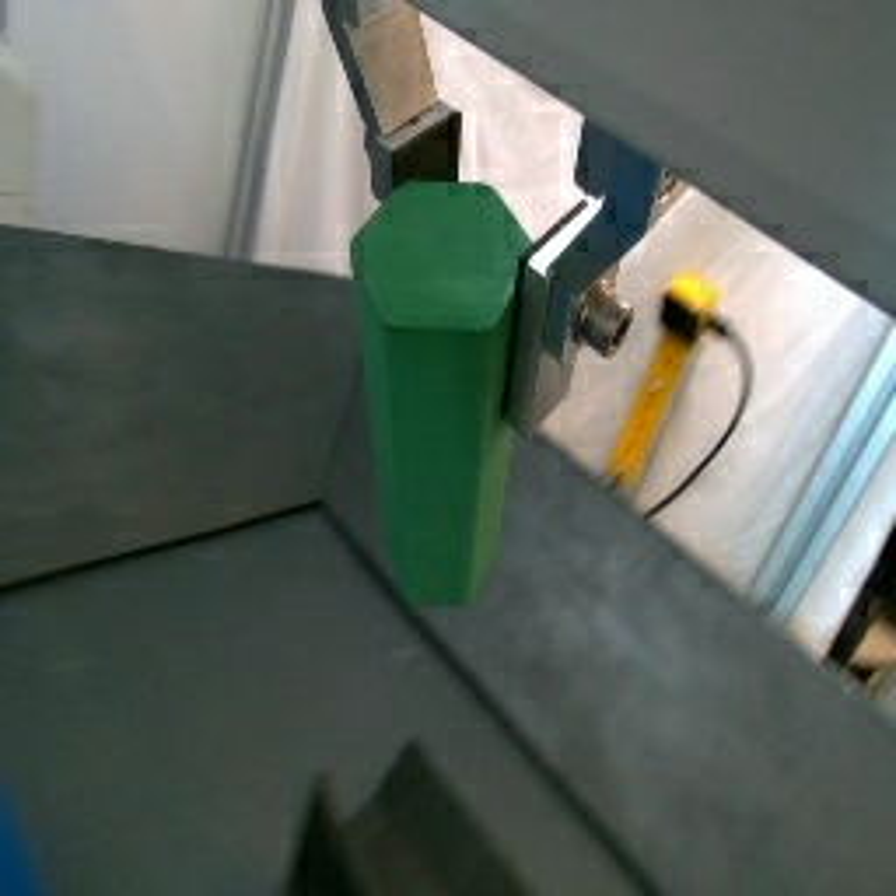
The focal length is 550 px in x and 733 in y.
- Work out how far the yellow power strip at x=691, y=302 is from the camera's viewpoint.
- 52.2 centimetres
